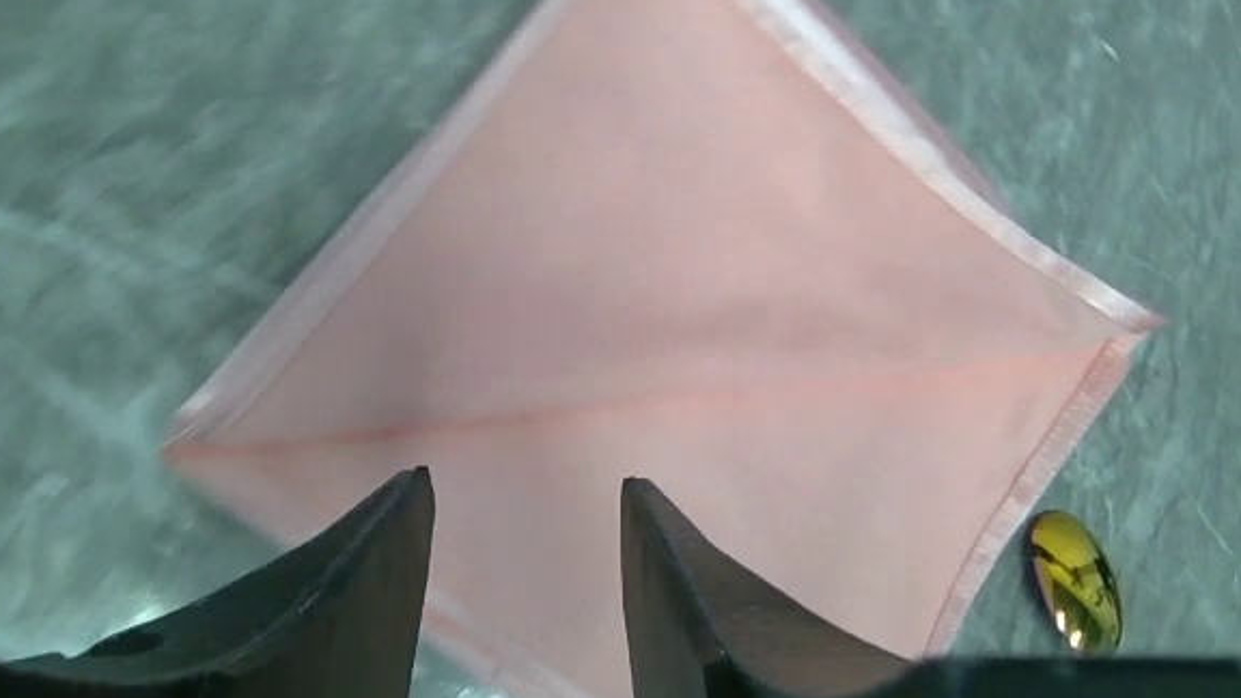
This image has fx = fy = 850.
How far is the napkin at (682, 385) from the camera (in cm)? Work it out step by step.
Physical span ≈ 24.9 cm
Edge pixels: (413, 153), (957, 623)
Span in the image = √((957 − 413)² + (623 − 153)²) = 719 px
Depth = focal length × physical span / span in the image = 850 × 24.9 / 719 = 29.4 cm
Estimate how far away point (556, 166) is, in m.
0.263
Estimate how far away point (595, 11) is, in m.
0.270
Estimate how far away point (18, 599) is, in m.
0.213
